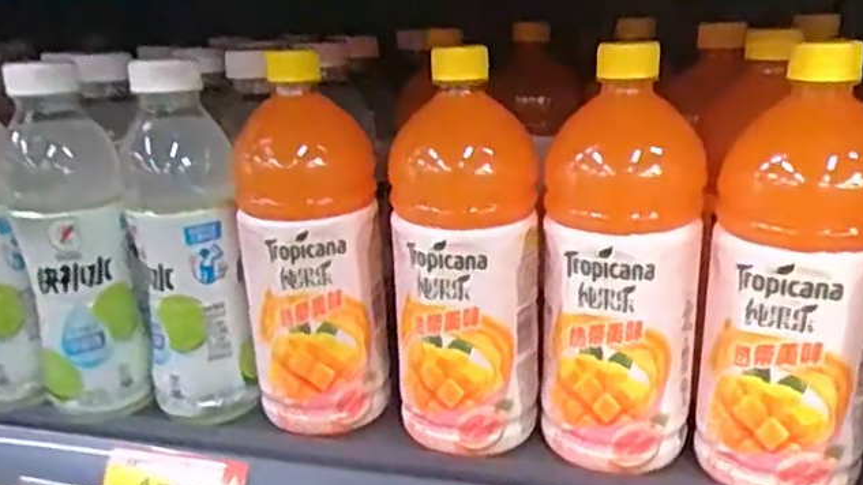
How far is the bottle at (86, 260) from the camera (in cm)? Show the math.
Edges: (42, 62), (102, 414)
Actual size ~ 21.4 cm
Size in pixels = sqrt((102 - 42)**2 + (414 - 62)**2) = 357 px
Focal length ~ 790 px
Depth = focal length * actual size / size in pixels = 790 * 21.4 / 357 = 47.4 cm
